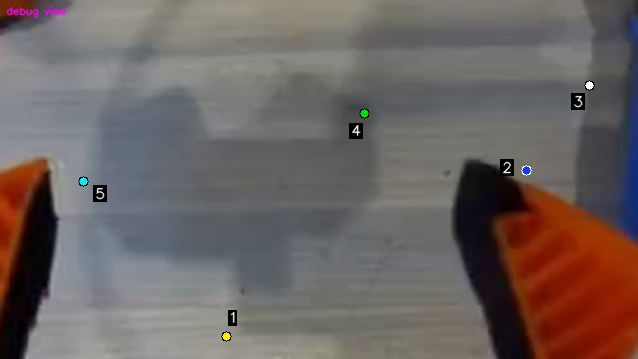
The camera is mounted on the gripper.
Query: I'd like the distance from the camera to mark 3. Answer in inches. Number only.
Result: 12.0
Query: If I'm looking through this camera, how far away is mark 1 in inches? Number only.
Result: 12.6
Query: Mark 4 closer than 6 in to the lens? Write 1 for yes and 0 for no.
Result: 0
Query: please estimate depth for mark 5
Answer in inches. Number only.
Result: 12.0
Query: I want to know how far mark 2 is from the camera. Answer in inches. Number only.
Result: 12.2
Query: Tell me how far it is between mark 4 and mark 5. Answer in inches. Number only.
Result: 4.1
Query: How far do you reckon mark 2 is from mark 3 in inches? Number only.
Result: 1.4
